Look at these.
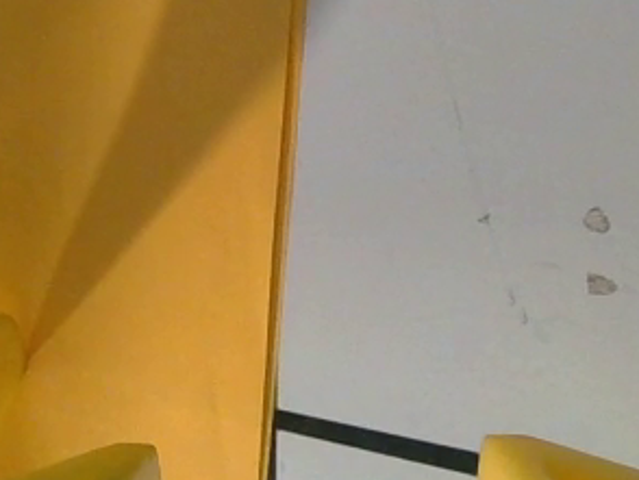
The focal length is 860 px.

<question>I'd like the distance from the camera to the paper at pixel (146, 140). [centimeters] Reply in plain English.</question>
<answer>18.3 cm.</answer>
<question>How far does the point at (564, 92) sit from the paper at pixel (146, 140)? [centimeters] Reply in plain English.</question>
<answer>Straight line: 9.1 cm.</answer>
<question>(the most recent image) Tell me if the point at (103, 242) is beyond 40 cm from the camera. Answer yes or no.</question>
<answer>no</answer>
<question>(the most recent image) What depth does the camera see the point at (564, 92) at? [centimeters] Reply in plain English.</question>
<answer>Close to 13.3 cm.</answer>
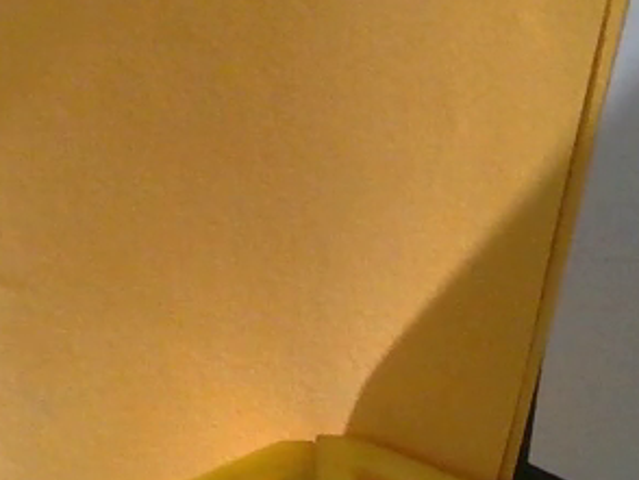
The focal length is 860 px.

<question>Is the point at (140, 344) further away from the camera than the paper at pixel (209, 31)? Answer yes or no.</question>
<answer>yes</answer>
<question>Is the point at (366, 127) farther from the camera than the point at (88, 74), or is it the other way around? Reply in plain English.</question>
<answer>I'd go with the point at (88, 74).</answer>
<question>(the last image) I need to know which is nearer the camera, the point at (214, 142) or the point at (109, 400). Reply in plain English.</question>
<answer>Closer: the point at (214, 142)</answer>
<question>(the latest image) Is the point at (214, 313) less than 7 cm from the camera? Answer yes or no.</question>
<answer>no</answer>
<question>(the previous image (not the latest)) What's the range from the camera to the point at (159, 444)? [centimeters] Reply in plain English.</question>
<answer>Roughly 18.7 cm.</answer>
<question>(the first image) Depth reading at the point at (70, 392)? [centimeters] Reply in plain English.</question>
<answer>Around 20.2 cm.</answer>
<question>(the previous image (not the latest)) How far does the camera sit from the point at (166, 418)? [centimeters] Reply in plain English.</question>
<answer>18.6 cm or so.</answer>
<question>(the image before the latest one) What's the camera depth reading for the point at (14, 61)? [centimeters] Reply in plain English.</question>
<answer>About 20.5 cm from the camera.</answer>
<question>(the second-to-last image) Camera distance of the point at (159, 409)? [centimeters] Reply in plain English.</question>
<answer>The point at (159, 409) sits about 18.6 cm away.</answer>
